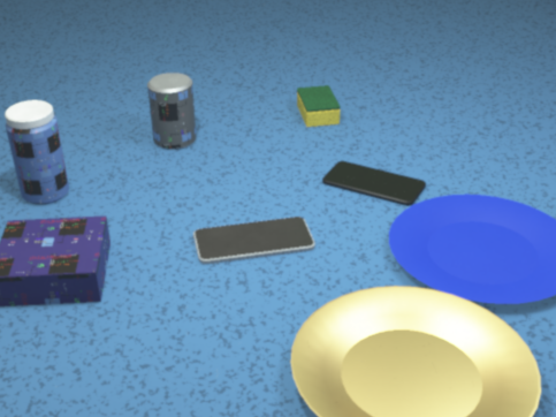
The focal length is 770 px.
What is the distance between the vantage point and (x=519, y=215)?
1.10 metres

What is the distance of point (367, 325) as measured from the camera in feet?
3.01

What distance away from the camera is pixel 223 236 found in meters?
1.07

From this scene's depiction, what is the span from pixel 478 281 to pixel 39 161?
634mm

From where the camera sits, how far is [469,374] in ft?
2.81

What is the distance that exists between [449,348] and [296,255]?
0.25 meters

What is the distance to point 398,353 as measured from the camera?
885 mm

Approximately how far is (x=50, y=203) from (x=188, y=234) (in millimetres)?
235

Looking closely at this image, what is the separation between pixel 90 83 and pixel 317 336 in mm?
867

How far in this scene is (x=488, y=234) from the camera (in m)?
1.08

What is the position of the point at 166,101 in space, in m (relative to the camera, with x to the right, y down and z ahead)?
(-0.181, -0.172, 1.248)

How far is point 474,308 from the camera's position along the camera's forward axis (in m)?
0.92

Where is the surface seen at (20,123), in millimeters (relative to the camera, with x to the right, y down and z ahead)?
(-366, -120, 1082)

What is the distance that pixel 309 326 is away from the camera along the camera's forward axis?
894 mm
